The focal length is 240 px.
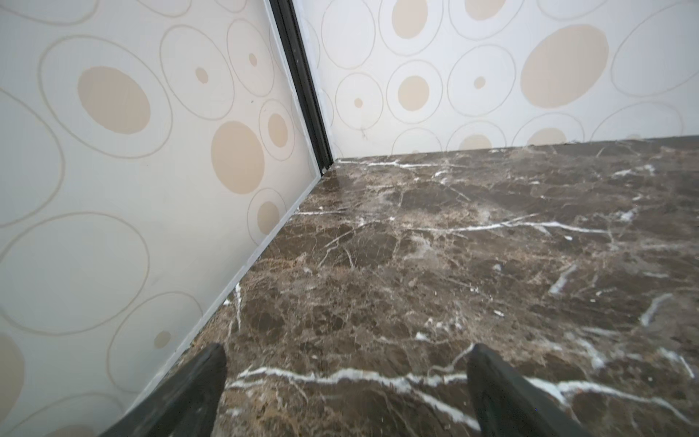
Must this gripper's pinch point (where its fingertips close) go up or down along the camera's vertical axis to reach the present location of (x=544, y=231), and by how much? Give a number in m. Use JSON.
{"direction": "up", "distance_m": 0.038}

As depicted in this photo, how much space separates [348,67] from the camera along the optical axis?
1.575ft

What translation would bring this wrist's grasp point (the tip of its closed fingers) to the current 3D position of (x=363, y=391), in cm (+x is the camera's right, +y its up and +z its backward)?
(1.4, -7.3, -9.3)

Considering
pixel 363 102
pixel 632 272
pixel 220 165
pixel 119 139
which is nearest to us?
pixel 632 272

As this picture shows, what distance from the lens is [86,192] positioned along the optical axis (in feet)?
0.750

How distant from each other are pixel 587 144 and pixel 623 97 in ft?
0.274

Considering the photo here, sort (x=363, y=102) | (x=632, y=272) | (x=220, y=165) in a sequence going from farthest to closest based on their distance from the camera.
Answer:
(x=363, y=102)
(x=220, y=165)
(x=632, y=272)

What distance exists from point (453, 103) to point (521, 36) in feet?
0.402

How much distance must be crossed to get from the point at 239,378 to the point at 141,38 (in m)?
0.345

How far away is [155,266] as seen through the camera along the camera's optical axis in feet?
0.927

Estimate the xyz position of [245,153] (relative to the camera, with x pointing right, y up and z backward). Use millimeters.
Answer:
(-165, 100, -400)

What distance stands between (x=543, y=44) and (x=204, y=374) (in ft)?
1.768

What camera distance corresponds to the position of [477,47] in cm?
39.8

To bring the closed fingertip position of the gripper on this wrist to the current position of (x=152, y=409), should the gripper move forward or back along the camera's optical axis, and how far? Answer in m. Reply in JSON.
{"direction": "back", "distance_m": 0.032}

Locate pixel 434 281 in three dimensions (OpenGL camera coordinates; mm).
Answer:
(90, -60, -248)

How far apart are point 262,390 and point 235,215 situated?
9.79 inches

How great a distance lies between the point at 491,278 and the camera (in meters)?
0.237

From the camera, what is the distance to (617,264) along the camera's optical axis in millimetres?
219

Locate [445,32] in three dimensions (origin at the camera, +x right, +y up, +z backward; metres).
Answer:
(0.163, 0.285, -0.402)

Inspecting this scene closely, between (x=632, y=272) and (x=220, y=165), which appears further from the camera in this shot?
(x=220, y=165)

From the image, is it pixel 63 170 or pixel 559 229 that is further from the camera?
pixel 559 229

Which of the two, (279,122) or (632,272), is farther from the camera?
(279,122)

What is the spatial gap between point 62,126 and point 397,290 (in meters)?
0.336

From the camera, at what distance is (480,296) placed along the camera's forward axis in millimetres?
224

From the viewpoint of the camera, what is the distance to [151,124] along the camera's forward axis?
0.276 m

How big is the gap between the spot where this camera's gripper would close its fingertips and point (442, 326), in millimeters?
149

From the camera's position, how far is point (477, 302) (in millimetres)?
221
